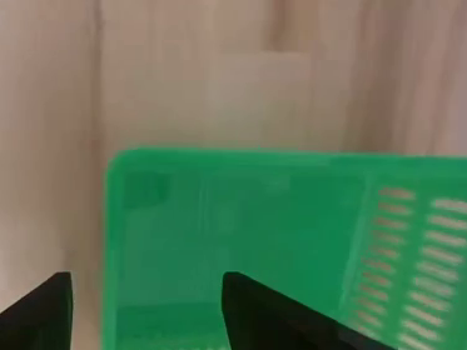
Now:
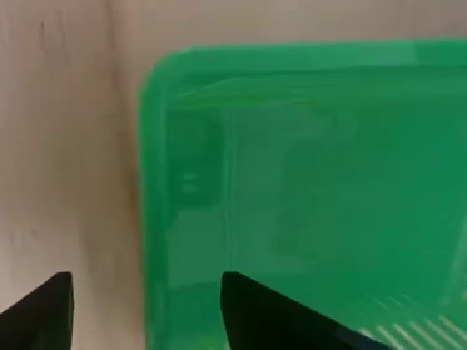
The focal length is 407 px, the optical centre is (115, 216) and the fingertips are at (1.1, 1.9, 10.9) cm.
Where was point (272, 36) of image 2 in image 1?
[206, 126]
